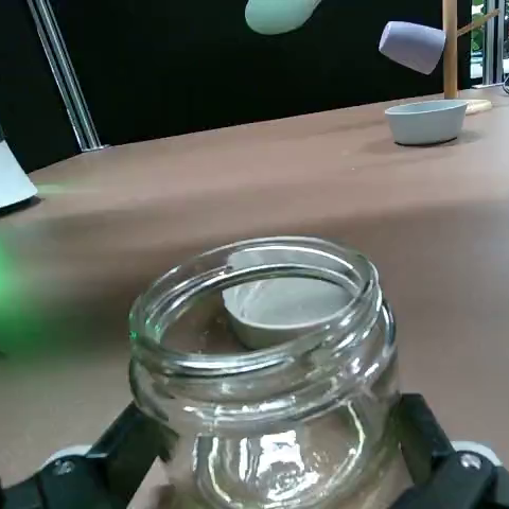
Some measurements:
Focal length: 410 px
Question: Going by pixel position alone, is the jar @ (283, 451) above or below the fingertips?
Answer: below

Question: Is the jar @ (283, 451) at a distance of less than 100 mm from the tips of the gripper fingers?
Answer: yes

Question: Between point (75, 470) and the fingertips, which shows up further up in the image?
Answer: the fingertips

